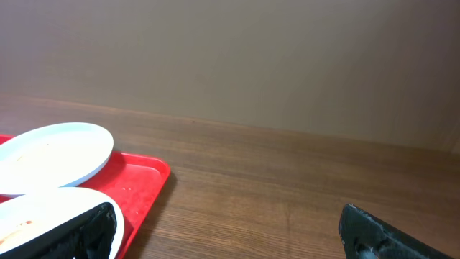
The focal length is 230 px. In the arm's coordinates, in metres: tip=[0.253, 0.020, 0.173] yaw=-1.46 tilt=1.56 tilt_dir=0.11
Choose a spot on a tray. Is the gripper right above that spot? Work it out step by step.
Tray: pixel (131, 177)
Spot straight below the gripper: below the picture
Gap right in the picture ≈ -0.145 m
Gap up in the picture ≈ 0.245 m
Picture right, in the arm's axes = (cos(yaw), sin(yaw)) = (cos(-1.46), sin(-1.46)) = (0.111, -0.994)
Picture up, in the arm's axes = (-sin(yaw), cos(yaw)) = (0.994, 0.111)
Move = gap right × picture right + gap up × picture up = -0.145 × (0.111, -0.994) + 0.245 × (0.994, 0.111) = (0.227, 0.171) m
Goal = tip + move = (0.253, 0.020) + (0.227, 0.171) = (0.480, 0.191) m
Distance to move = √(0.227² + 0.171²) = 0.284 m
Lined up (within 0.02 m)? 0.284 ≥ 0.02, so no
